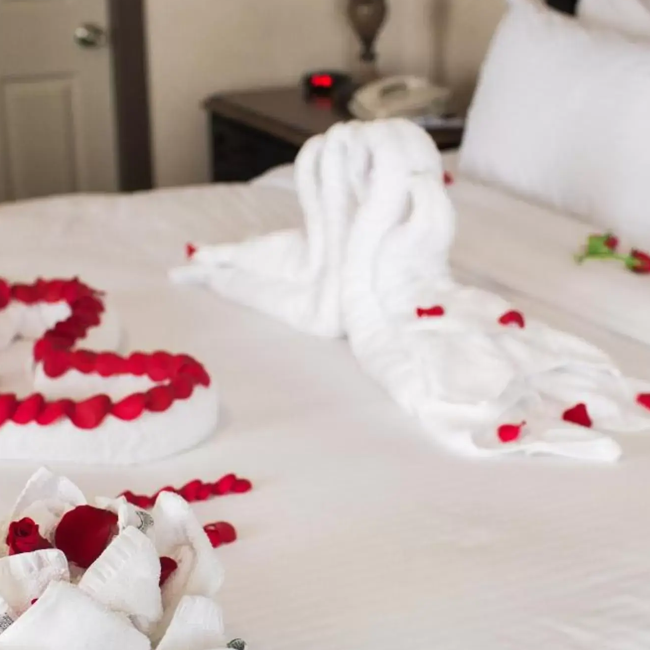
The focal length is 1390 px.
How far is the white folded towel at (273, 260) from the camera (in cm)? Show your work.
Edge pixels: (337, 124), (337, 338)
Actual size across the line of sight ≈ 32.3 cm
Size in the image = 338 − 124 = 214 px
Depth = focal length × actual size ÷ size in the image = 1390 × 32.3 ÷ 214 = 209.8 cm
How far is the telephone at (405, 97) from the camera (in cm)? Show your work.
Edge pixels: (351, 98), (448, 97)
Actual size across the line of sight ≈ 23.5 cm
Size in the image = √((448 − 351)² + (98 − 97)²) = 97 px
Depth = focal length × actual size ÷ size in the image = 1390 × 23.5 ÷ 97 = 336.8 cm
